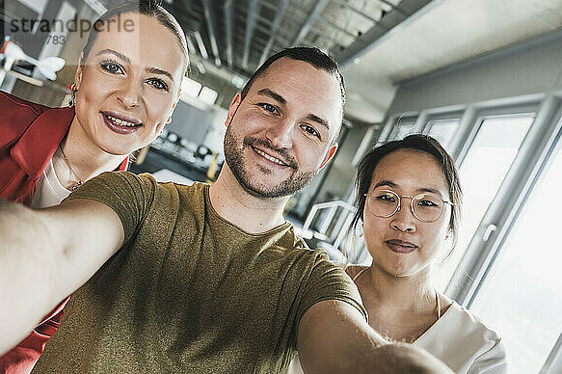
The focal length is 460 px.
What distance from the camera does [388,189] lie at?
1543 mm

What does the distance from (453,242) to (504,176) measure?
1.98m

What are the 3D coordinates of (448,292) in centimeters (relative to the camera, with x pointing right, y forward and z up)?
(136, 370, -85)

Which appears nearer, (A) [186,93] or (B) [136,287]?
(B) [136,287]

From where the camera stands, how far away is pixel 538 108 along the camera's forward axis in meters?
3.15

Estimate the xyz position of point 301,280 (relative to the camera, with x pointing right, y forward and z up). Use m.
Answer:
(0.05, 1.03, -0.21)

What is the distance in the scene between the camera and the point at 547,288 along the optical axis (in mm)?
2845

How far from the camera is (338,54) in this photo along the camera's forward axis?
19.0 feet

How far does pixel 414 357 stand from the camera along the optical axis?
1.79ft

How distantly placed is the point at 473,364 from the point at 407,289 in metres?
0.29

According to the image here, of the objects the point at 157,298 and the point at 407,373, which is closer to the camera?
the point at 407,373

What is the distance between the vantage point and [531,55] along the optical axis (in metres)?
3.37

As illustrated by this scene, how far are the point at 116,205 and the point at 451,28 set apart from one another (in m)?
4.09

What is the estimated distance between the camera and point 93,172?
53.9 inches

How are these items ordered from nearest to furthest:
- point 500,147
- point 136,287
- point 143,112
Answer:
point 136,287
point 143,112
point 500,147

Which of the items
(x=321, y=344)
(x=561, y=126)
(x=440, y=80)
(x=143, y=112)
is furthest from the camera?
(x=440, y=80)

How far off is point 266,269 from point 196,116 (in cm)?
432

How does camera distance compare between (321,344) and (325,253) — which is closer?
(321,344)

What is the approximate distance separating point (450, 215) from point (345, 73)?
5.38 metres

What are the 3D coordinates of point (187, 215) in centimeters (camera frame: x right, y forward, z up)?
(-22, 107, -7)

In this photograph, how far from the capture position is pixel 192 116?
5.15m

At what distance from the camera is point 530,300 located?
9.79 feet

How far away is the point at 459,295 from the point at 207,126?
313 cm
